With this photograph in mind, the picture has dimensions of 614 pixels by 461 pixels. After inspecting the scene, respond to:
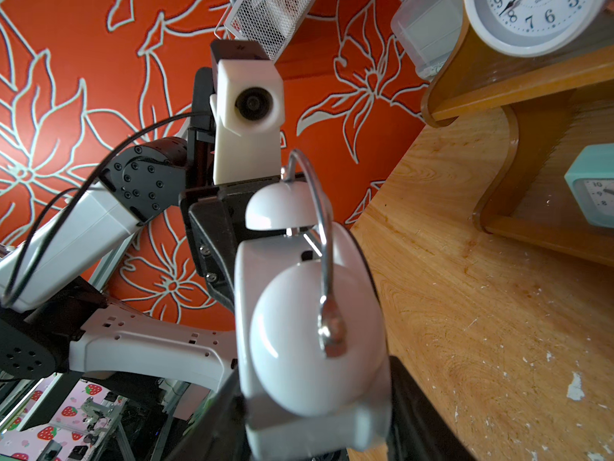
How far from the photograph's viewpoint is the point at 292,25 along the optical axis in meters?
0.429

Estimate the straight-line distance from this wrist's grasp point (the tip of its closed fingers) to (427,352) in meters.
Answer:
0.267

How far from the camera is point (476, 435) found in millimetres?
226

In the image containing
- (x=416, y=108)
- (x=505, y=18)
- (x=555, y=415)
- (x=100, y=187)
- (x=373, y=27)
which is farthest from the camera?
(x=416, y=108)

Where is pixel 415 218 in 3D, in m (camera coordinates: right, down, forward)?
(0.197, -0.021, 0.458)

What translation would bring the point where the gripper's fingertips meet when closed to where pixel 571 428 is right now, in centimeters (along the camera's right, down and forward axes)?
(18.8, 8.5, 8.5)

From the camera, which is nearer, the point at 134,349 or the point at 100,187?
the point at 100,187

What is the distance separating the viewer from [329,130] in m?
0.634

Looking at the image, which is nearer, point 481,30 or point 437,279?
point 481,30

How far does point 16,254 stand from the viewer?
28.3 cm

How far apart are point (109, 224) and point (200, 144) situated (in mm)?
129

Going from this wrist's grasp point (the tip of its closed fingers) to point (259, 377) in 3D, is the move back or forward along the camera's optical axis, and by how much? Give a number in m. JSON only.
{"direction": "back", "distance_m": 0.023}

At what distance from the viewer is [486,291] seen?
283 millimetres

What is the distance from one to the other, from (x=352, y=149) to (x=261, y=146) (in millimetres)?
522

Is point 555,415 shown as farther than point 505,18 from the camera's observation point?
Yes

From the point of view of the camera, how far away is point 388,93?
62.9 centimetres

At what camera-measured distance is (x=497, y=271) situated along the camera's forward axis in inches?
11.14

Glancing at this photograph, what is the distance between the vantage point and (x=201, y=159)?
249 mm

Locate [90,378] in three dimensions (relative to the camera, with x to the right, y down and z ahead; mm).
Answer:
(-319, 204, 402)

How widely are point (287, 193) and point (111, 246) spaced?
10.89 inches

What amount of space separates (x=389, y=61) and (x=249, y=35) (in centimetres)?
35.3

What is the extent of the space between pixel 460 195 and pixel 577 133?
144mm

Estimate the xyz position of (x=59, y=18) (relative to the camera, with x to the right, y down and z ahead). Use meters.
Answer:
(-0.458, -0.366, 0.491)

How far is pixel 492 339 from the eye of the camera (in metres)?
0.253

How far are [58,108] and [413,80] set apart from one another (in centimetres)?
77.7

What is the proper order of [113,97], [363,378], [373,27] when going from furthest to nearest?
[373,27], [113,97], [363,378]

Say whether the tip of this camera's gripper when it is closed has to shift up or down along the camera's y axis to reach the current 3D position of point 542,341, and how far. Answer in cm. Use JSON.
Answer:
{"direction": "down", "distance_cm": 4.3}
